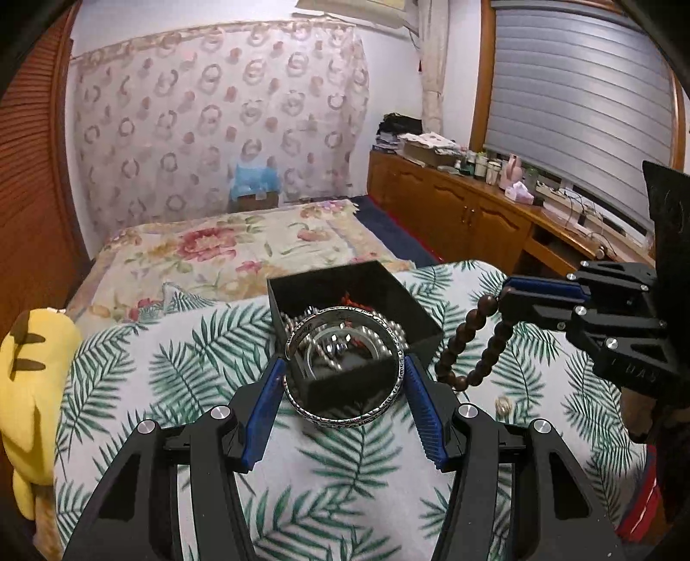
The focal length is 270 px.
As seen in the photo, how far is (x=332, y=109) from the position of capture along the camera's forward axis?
1.683 m

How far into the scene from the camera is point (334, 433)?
0.643 feet

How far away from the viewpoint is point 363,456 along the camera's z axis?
0.181 m

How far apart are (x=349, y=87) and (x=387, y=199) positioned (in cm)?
99.3

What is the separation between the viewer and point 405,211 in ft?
6.128

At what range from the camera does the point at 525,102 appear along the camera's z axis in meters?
1.099

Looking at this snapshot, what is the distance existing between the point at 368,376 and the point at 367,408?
1.59 inches

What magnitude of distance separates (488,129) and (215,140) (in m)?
1.977

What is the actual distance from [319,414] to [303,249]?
857 mm

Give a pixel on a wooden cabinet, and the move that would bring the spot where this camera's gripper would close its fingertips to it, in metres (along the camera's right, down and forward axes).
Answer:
[453,212], offset (0.656, -0.528, 1.328)

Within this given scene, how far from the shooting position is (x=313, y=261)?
92.9cm

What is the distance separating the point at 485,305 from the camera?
0.142 metres

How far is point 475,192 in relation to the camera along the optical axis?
1279 millimetres

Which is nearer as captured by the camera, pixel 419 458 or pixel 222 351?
pixel 419 458

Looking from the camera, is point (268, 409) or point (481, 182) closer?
point (268, 409)

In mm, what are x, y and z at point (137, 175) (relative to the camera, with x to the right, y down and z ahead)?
(-1489, -847, 1332)

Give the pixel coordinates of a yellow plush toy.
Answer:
(26, 367)

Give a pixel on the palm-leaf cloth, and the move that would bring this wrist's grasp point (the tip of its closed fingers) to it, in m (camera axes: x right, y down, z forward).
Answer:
[173,367], offset (-0.175, 0.040, 0.092)

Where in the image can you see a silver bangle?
[345, 421]

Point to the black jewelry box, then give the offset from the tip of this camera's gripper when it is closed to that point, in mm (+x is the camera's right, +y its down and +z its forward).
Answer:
[414, 311], offset (68, -18, 122)

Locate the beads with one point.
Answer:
(470,345)

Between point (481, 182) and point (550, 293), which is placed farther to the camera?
point (481, 182)

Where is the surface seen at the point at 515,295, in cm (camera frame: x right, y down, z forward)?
(9.3, 0.1, 12.4)
